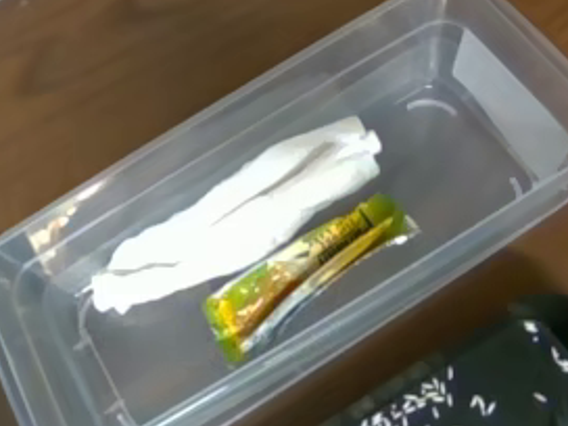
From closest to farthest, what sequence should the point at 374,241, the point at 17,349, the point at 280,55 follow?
the point at 17,349
the point at 374,241
the point at 280,55

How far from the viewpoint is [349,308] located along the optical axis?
0.375 meters

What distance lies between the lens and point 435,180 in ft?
1.444

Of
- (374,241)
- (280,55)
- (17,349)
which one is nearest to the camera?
(17,349)

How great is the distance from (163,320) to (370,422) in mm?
137

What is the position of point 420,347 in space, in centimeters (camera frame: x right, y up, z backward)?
(7.8, -7.9, -41.1)

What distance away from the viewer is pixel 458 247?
1.287 feet

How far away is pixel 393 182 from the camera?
442 millimetres

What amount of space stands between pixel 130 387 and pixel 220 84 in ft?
0.712

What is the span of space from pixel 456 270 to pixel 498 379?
0.213 feet

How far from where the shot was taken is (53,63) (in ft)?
1.648

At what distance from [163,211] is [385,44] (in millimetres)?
166

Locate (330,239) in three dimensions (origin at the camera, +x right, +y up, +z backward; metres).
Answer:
(0.026, -0.015, -0.409)

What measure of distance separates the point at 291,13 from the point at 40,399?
319 millimetres

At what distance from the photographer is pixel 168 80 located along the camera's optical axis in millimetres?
488

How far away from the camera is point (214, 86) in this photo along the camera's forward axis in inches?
18.97

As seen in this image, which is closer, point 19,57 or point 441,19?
point 441,19

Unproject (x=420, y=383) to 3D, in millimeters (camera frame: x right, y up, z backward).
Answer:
(76, -97, -399)

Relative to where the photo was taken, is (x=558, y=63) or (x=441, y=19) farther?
(x=441, y=19)

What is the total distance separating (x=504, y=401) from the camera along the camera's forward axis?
1.287ft

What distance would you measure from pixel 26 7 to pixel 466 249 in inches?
15.04

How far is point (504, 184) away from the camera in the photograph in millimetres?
435

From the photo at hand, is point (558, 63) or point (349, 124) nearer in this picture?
point (558, 63)
